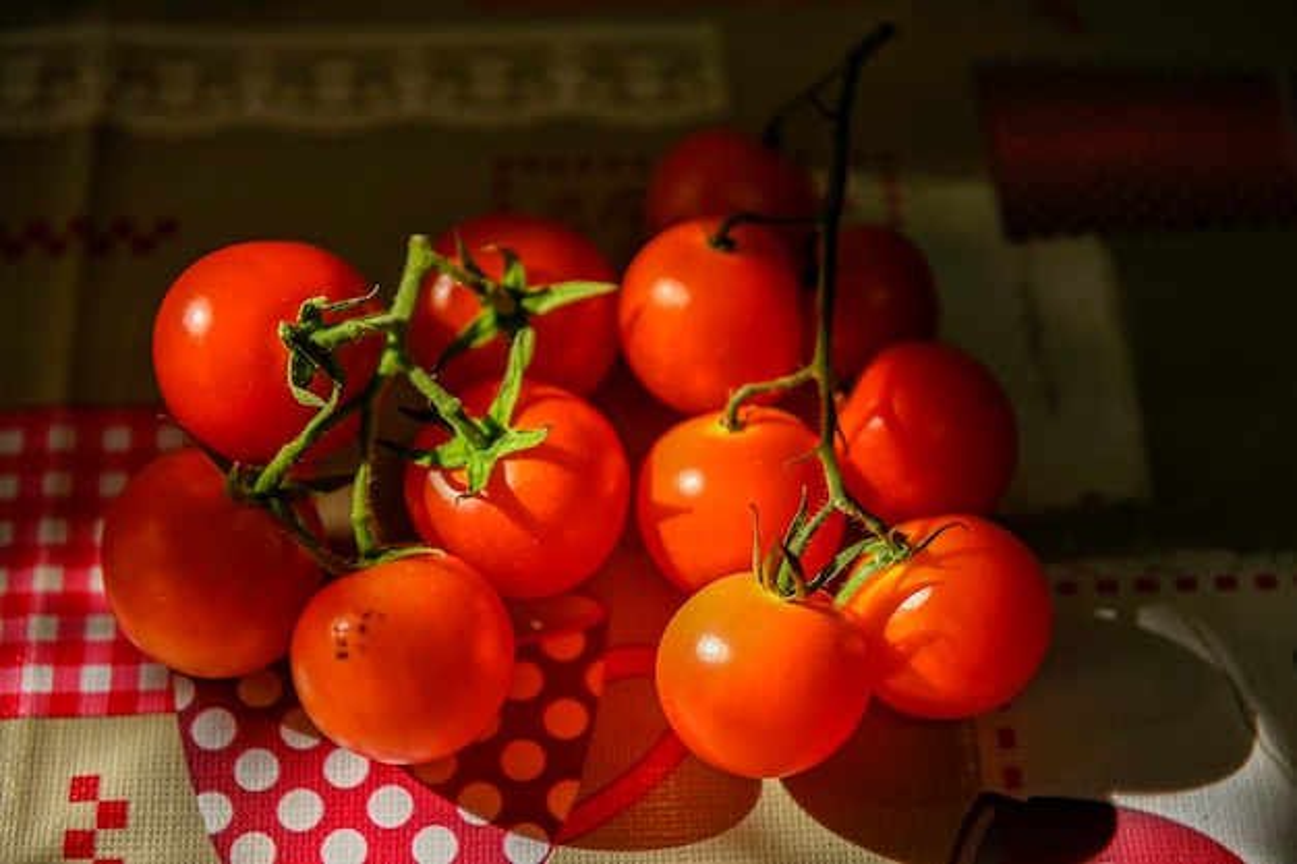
Compare the point at (1155, 272) with the tomato cluster: which one is closer to the camera?
[A] the point at (1155, 272)
[B] the tomato cluster

B

What distance is there between the ripe red tomato at (202, 570) and the tomato cluster at (593, 469)?
[A] 13.9 centimetres
[B] 7.2 centimetres

B

I need the actual distance from the point at (1155, 272) to the tomato at (249, 349), not the on-screen one.
[A] 20.3 centimetres
[B] 9.3 centimetres

A

For the log: distance between the point at (1101, 425) and the point at (1084, 635)?
[A] 5.1 centimetres
[B] 9.5 centimetres
[C] 17.8 centimetres

A

quick q: the tomato at (249, 349) under 20 centimetres from the cam?
[A] No
[B] Yes

A

Guess how far the point at (1084, 635) is from the lens.
[A] 68.4 centimetres
[B] 41.9 centimetres

B

quick check: the point at (1101, 425) or the ripe red tomato at (202, 570) closer to cam?
[A] the ripe red tomato at (202, 570)
[B] the point at (1101, 425)

A

Give me the depth of the point at (1012, 349).
[A] 4.6 centimetres
[B] 45.8 centimetres
[C] 9.9 centimetres
[D] 21.3 centimetres

B

